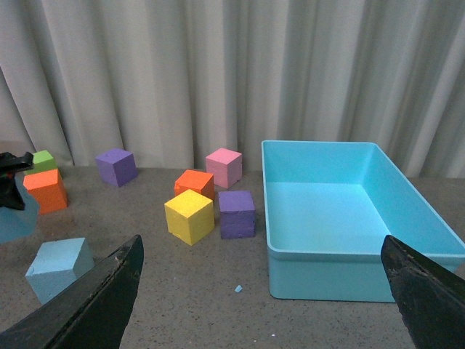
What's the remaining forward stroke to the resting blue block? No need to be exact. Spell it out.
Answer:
eighteen centimetres
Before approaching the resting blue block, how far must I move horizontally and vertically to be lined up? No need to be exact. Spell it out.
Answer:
left by twenty-three centimetres and down by twenty-one centimetres
